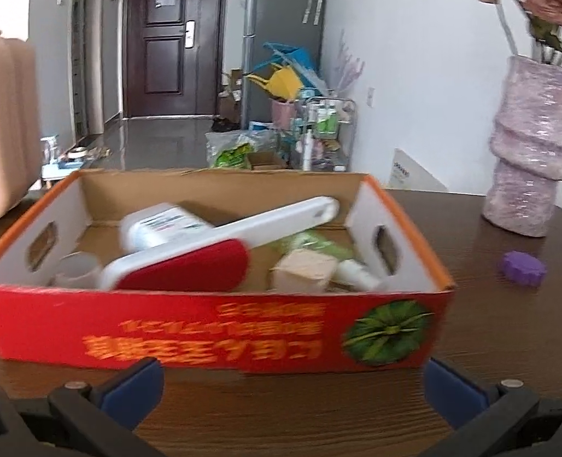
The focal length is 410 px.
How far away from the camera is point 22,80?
429 millimetres

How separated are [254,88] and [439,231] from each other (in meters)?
2.645

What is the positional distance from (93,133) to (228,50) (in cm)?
176.9

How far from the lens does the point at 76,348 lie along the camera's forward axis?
245mm

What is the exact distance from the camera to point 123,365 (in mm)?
255

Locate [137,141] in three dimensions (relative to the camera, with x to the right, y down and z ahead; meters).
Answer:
(-1.364, -0.841, 3.679)

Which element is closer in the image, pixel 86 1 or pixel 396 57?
pixel 396 57

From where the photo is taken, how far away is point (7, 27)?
1.994 m

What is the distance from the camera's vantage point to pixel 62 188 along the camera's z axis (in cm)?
37.8

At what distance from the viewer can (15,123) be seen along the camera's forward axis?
42.7 centimetres

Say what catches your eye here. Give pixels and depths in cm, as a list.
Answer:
- wooden block (303, 270): 32.8 cm
- red cardboard box (210, 333): 24.4 cm
- red-and-white lint brush (210, 251): 31.5 cm
- white bottle (161, 226): 36.0 cm

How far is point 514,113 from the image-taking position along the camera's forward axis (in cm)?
46.6

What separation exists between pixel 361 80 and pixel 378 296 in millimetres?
1900

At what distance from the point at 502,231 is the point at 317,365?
0.391m

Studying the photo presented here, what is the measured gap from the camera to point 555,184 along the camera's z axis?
0.474 m

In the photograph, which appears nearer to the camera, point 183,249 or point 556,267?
point 183,249

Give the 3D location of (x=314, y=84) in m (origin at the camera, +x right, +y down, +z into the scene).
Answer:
(0.186, -0.823, 2.232)
